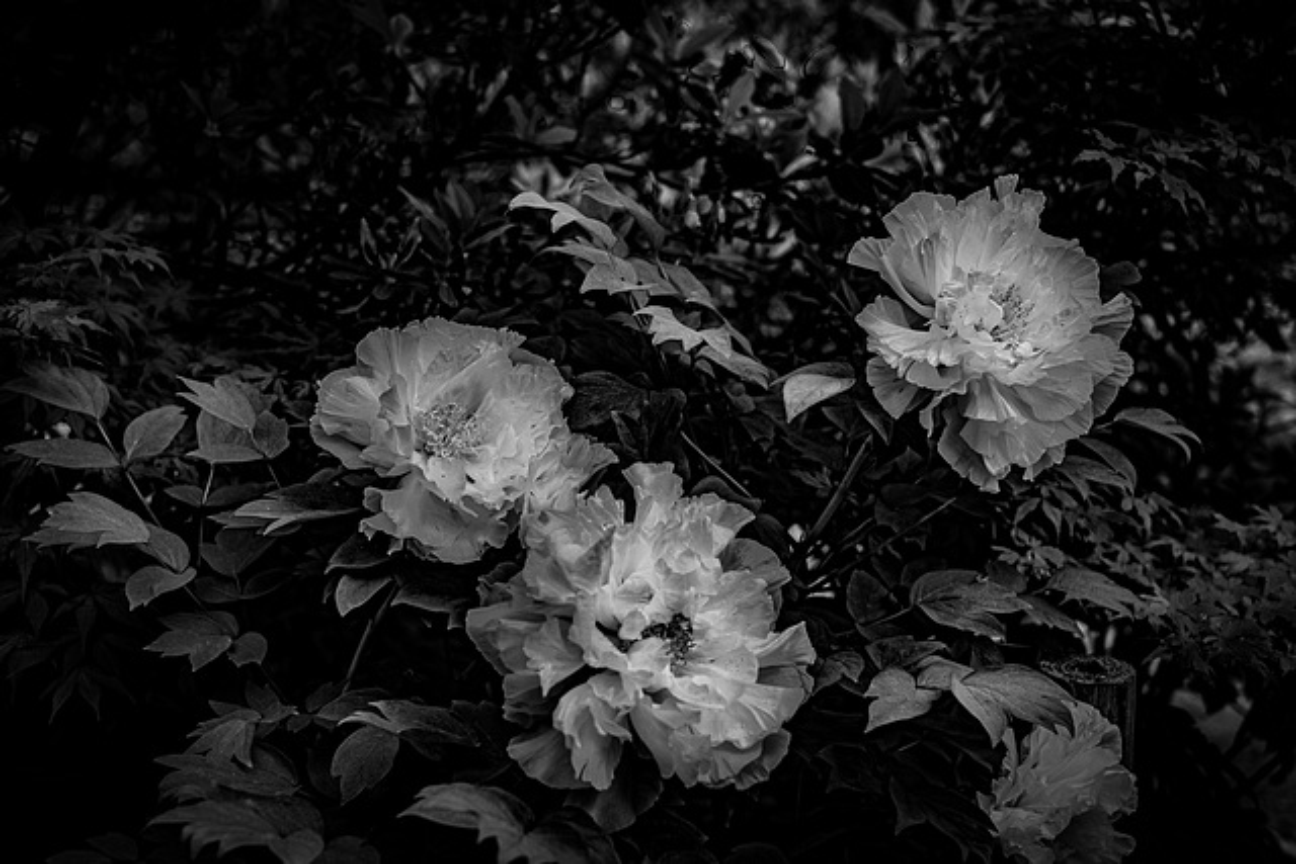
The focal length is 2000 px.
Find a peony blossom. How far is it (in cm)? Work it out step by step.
Pixel: (646, 642)
Edge pixels: (497, 585), (800, 703)
Apparent size = √((800 − 497)² + (703 − 585)²) = 325 px
Actual size ≈ 16.0 cm
Distance from the camera = focal length × actual size ÷ apparent size = 2000 × 16.0 ÷ 325 = 98.5 cm
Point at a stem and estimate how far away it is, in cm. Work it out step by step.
Pixel: (835, 502)
Edge pixels: (796, 571), (871, 436)
Apparent size = √((871 − 796)² + (571 − 436)²) = 154 px
Actual size ≈ 8.6 cm
Distance from the camera = focal length × actual size ÷ apparent size = 2000 × 8.6 ÷ 154 = 111.7 cm
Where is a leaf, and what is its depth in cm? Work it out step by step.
Pixel: (418, 721)
Edge pixels: (345, 717), (476, 735)
Apparent size = √((476 − 345)² + (735 − 717)²) = 132 px
Actual size ≈ 6.8 cm
Distance from the camera = focal length × actual size ÷ apparent size = 2000 × 6.8 ÷ 132 = 103.0 cm
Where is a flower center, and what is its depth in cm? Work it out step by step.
Pixel: (985, 306)
Edge pixels: (940, 296), (1027, 318)
Apparent size = √((1027 − 940)² + (318 − 296)²) = 90 px
Actual size ≈ 4.7 cm
Distance from the camera = focal length × actual size ÷ apparent size = 2000 × 4.7 ÷ 90 = 104.4 cm
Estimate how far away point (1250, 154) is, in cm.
129.5
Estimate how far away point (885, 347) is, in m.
1.045
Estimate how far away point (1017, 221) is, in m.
1.082
